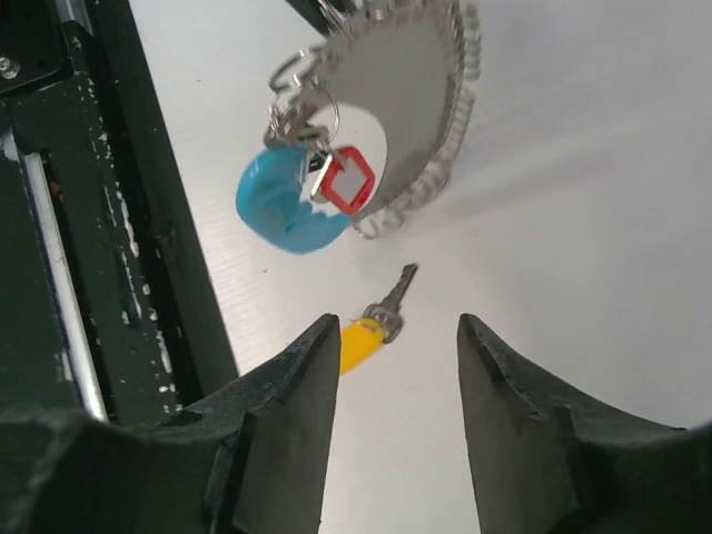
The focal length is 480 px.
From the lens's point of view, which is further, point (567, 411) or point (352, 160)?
point (352, 160)

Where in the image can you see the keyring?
(347,180)

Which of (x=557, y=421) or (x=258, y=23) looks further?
(x=258, y=23)

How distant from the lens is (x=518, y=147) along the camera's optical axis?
0.30m

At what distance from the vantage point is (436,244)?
300 millimetres

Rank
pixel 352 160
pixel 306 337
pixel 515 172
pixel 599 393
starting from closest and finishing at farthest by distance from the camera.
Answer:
pixel 306 337 < pixel 352 160 < pixel 599 393 < pixel 515 172

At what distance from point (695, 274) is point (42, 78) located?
0.45 metres

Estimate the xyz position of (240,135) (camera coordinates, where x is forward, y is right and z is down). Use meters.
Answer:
(0.332, -0.077, -0.089)

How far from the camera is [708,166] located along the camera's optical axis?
280 millimetres

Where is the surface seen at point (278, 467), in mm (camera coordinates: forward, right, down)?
(72, -11, 30)

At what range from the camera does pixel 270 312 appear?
0.31 m

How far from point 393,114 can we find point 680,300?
0.711ft

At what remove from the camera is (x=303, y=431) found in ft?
0.29

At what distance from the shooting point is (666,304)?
0.27 metres

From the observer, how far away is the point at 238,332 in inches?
12.39

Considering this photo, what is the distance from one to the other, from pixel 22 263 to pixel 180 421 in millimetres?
331

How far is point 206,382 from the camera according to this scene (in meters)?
0.32

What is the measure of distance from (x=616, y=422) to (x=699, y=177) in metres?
0.29
